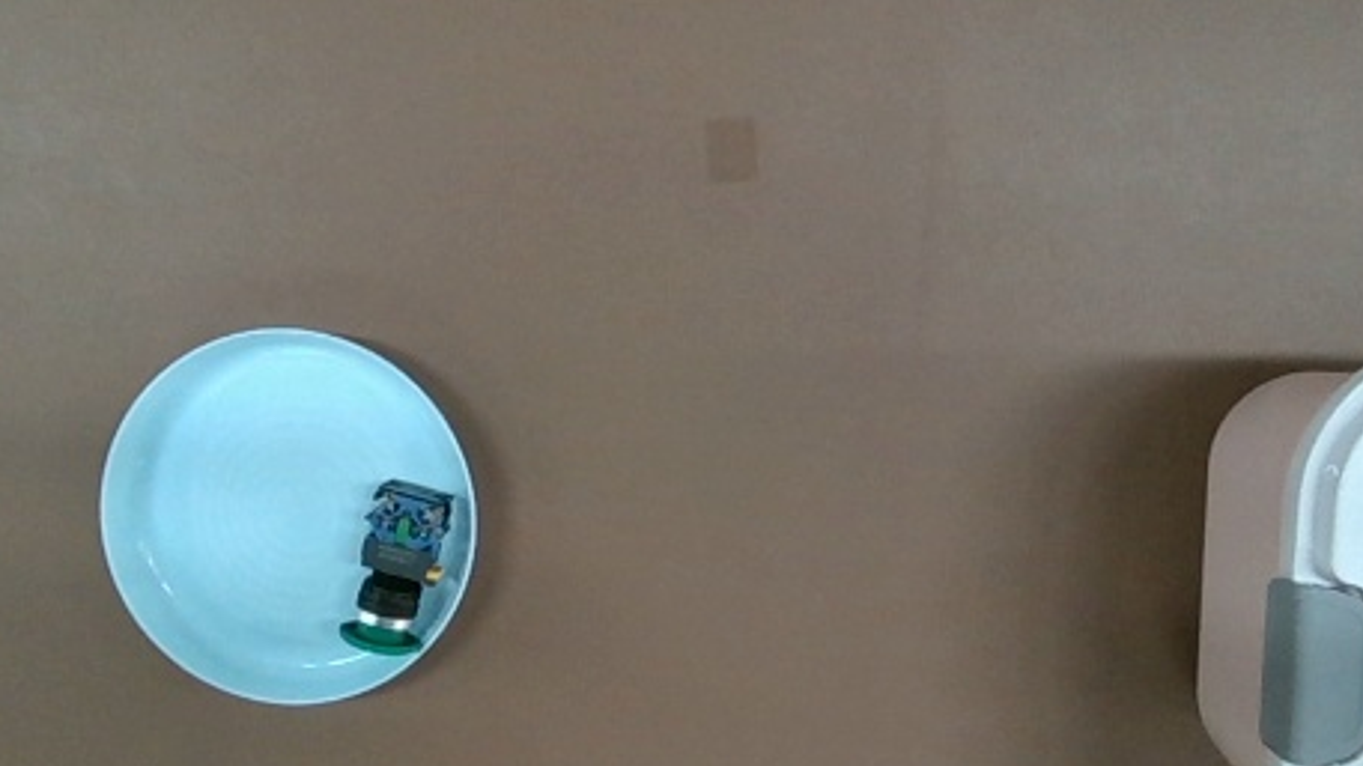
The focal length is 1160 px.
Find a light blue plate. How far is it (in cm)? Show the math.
Position in the image: (249, 463)
Edge pixels: (102, 517), (475, 517)
Span in pixels = 475 − 102 = 373 px
Real span ≈ 18.4 cm
Depth = focal length × real span / span in pixels = 1160 × 18.4 / 373 = 57.2 cm
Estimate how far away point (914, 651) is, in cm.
56.5
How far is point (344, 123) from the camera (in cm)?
55.3
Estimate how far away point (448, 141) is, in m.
0.551
